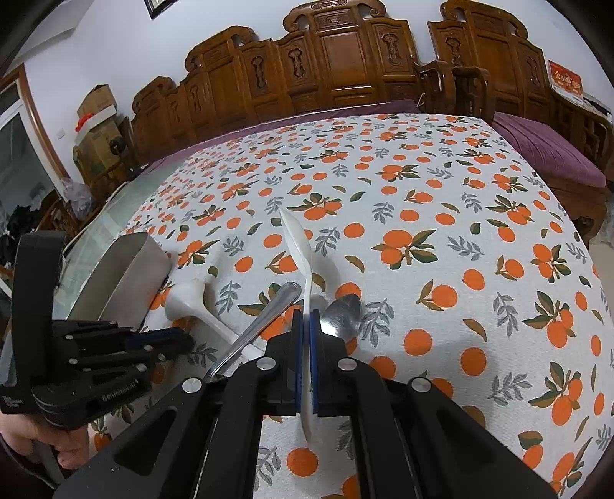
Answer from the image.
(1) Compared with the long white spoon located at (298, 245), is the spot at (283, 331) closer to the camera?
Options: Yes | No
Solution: No
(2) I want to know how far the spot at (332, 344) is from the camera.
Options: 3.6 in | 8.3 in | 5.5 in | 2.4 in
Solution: 3.6 in
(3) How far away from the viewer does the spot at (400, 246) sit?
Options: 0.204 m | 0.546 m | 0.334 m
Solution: 0.204 m
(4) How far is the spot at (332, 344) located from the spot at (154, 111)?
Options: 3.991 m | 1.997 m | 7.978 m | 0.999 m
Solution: 1.997 m
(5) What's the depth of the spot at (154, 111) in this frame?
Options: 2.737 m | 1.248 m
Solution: 1.248 m
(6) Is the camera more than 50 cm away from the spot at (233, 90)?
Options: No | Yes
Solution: Yes
